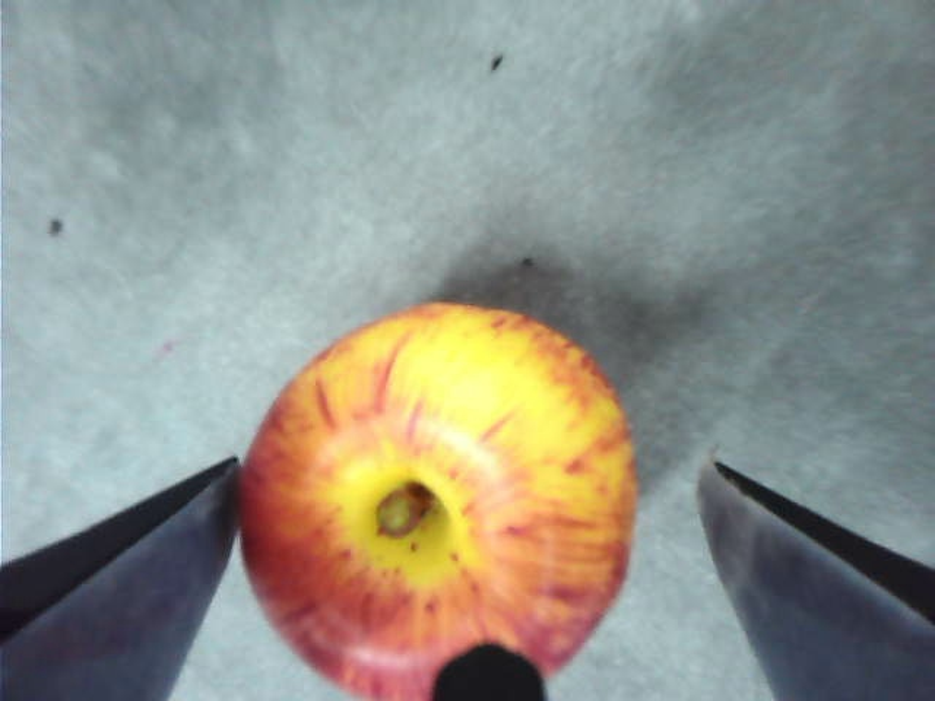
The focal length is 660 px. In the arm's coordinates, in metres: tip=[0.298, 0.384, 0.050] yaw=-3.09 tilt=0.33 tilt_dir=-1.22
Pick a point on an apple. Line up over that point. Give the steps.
Apple: pixel (440, 473)
Where the gripper would land: (478, 475)
Error right in the picture ~ -0.003 m
Error up in the picture ~ 0.009 m
Picture right, in the arm's axes = (cos(yaw), sin(yaw)) = (cos(-3.09), sin(-3.09)) = (-0.999, -0.052)
Picture up, in the arm's axes = (-sin(yaw), cos(yaw)) = (0.052, -0.999)
Move = error right * picture right + error up * picture up = -0.003 * (-0.999, -0.052) + 0.009 * (0.052, -0.999) = (0.003, -0.009) m
Target = tip + move = (0.298, 0.384) + (0.003, -0.009) = (0.301, 0.375) m
Length of the move = sqrt(0.003**2 + (-0.009)**2) = 0.009 m
Lined up to begin with (within 0.02 m)? 0.009 < 0.02, so yes
